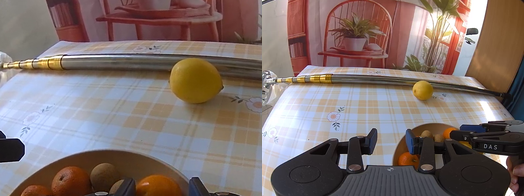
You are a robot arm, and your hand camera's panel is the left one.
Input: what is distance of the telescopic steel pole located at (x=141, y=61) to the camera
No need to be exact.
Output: about 37 cm
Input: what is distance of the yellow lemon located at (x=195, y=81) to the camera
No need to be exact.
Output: about 27 cm
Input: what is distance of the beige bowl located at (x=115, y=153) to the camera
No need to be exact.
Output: about 22 cm
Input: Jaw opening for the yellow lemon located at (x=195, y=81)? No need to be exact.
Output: about 6 cm
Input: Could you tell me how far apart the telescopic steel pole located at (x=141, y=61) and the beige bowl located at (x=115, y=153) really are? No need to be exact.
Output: about 20 cm
